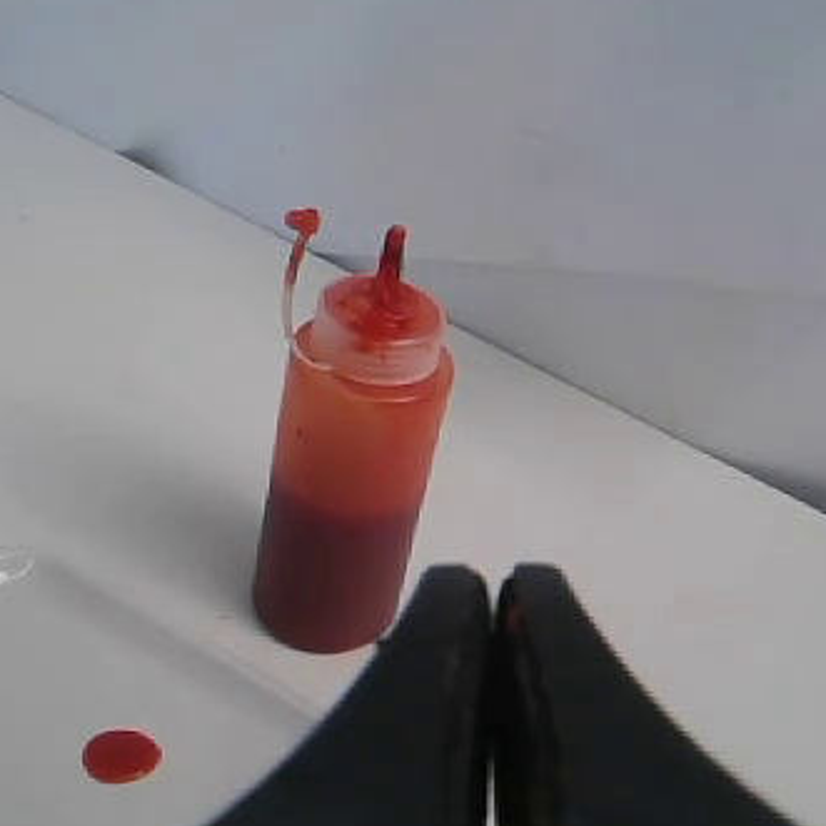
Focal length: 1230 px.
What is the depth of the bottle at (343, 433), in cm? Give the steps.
Real size ≈ 6.5 cm
Endpoints: (278, 428), (434, 442)
Size in pixels = √((434 − 278)² + (442 − 428)²) = 157 px
Depth = focal length × real size ÷ size in pixels = 1230 × 6.5 ÷ 157 = 50.9 cm
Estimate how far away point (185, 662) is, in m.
0.542
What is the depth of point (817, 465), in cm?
73.6
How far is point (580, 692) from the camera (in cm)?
9.0
